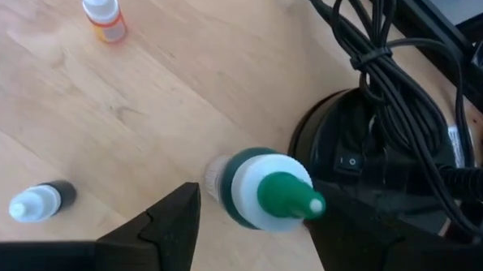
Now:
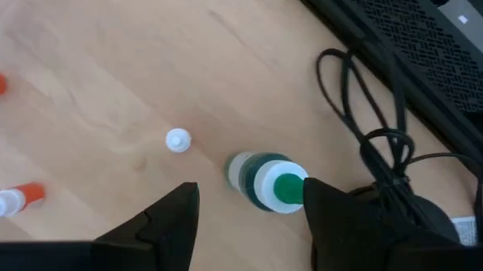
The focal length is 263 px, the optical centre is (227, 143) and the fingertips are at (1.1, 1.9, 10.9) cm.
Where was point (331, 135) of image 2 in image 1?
[299, 34]
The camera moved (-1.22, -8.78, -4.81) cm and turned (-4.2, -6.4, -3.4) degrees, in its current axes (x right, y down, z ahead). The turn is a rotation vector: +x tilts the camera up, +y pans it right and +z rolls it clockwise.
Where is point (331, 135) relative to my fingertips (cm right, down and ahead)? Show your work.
Match in image 1: (299, 34)
Lens distortion: small
With the camera's turn undone = (299, 34) rotated by (4.2, 6.4, 3.4) degrees = (342, 11)
Parallax in y = 11 - 135 = -124 px
Pixels from centre = 11 - 143 = -132 px
Depth = (focal length * move down - pixels from centre * move ahead) / parallax = (263 * (-8.78) - (-132) * (-4.81)) / (-124) = (-2309.14 - 634.92) / (-124) = -2944.06 / (-124) = 23.7 cm
Right of the camera = (x - centre x) * depth / focal length = (331 - 227) * 23.7 / 263 = 9.4 cm
Down from the camera = (y - centre y) * depth / focal length = (135 - 143) * 23.7 / 263 = -0.7 cm
Offset = (right, down, depth) - fingertips = (9.4, -0.7, 23.7) - (1.1, 1.9, 10.9) = (8.3, -2.6, 12.8) cm
If I closed now, would that point be between the fingertips? no
